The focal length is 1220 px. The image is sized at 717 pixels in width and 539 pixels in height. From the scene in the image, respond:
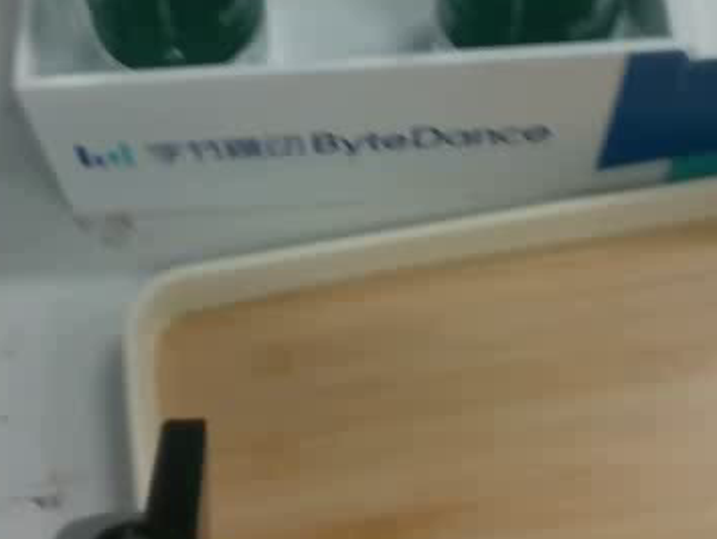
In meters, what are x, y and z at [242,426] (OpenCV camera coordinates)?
(-0.037, 0.050, 0.388)

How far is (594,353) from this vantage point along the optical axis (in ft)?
1.301

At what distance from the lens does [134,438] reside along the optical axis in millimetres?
376

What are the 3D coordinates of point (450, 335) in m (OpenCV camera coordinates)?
(0.030, 0.021, 0.400)

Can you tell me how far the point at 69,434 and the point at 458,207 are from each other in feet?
0.502

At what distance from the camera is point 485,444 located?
0.385m

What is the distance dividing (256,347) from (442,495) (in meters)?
0.076

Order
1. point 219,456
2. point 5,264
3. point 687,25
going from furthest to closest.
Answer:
1. point 5,264
2. point 219,456
3. point 687,25

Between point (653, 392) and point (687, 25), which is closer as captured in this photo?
point (687, 25)

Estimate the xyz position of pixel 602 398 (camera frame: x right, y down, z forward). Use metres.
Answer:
(0.075, 0.040, 0.390)

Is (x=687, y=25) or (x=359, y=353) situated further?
(x=359, y=353)

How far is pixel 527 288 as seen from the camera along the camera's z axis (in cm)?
40.7

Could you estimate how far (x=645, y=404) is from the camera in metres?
0.389

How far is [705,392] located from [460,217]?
3.96 inches

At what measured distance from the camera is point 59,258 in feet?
1.372

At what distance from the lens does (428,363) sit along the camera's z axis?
0.396m

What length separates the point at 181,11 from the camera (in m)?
0.360

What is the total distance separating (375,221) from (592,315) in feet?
0.262

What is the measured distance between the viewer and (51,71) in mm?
378

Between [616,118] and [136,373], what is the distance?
0.556 feet

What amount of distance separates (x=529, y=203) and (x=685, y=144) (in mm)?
57

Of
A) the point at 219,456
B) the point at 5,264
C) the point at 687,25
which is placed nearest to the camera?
the point at 687,25

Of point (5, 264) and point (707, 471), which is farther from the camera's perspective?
point (5, 264)
